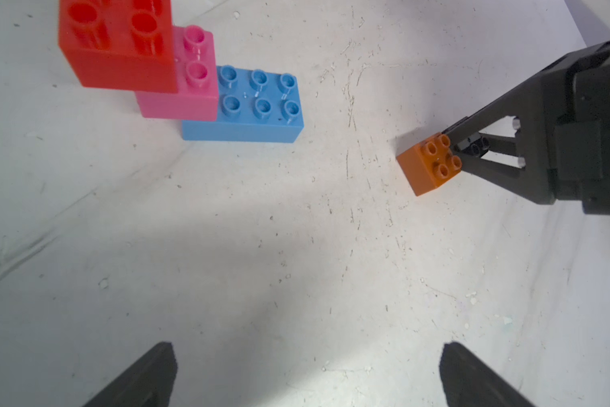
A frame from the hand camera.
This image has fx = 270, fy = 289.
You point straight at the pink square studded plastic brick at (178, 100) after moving 55 millimeters left and 73 millimeters up.
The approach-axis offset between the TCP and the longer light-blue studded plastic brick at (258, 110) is 82 millimeters.
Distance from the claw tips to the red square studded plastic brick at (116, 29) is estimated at 122 millimeters.
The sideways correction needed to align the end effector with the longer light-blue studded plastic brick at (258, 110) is 27 millimeters left.
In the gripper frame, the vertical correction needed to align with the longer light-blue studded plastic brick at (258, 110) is 65 millimeters up.
